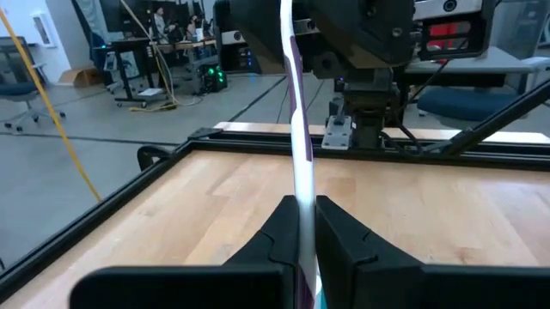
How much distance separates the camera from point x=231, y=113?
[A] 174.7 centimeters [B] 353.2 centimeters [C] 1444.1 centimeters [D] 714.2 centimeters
B
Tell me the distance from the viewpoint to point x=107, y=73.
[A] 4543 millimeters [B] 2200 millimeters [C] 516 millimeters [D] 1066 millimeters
A
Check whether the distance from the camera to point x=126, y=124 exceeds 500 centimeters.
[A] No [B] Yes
A
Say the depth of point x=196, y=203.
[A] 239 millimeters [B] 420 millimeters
B
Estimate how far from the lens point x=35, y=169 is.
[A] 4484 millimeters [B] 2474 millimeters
B
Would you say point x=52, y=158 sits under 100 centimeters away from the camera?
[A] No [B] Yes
A
